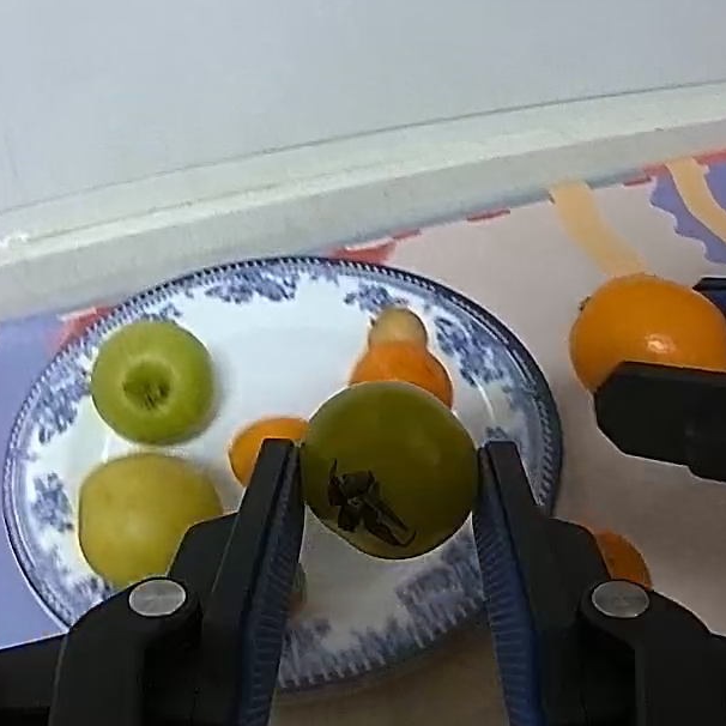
Q: Reading the objects left to right like words in a sentence, does the large orange at column 637, row 318 come before or after the green fruit at column 385, row 458?
A: after
Q: Working leftmost-first in the camera view, which should be grasped before the other, the green fruit at column 385, row 458 or the large orange at column 637, row 318?
A: the green fruit
